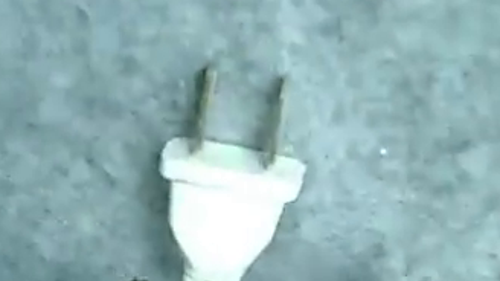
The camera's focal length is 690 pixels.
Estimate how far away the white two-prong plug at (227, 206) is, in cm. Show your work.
Physical span ≈ 2.3 cm
Edge pixels: (160, 171), (275, 231)
Span in the image = √((275 − 160)² + (231 − 171)²) = 130 px
Depth = focal length × physical span / span in the image = 690 × 2.3 / 130 = 12.2 cm
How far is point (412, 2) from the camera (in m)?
0.100
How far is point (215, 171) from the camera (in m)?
0.115
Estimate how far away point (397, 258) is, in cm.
12.9
